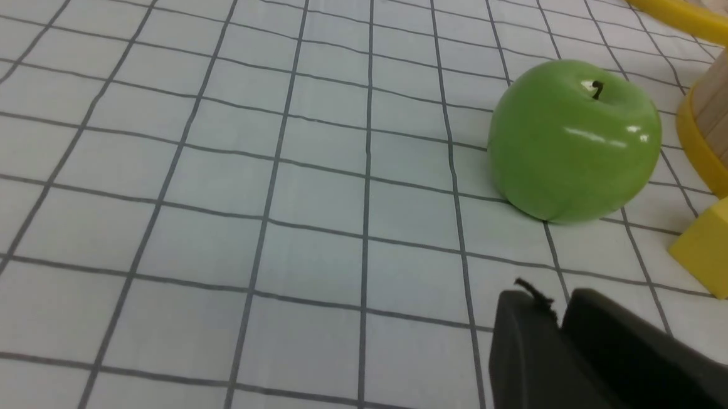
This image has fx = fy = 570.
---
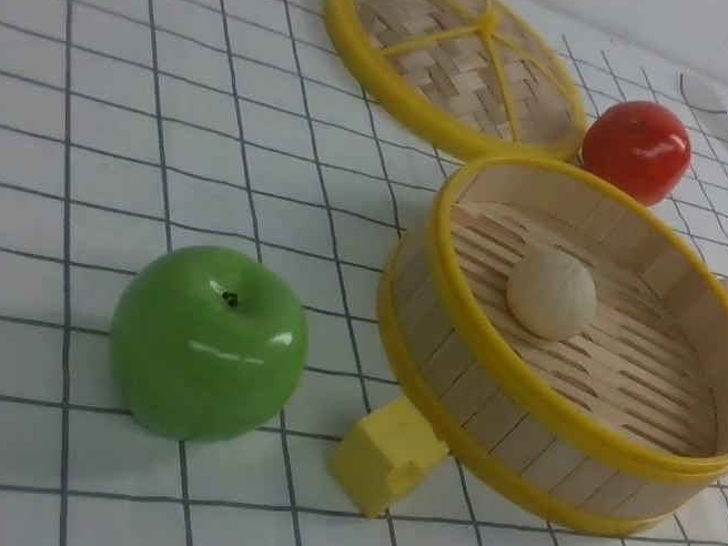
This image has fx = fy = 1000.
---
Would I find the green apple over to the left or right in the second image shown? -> left
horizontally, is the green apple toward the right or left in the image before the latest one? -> right
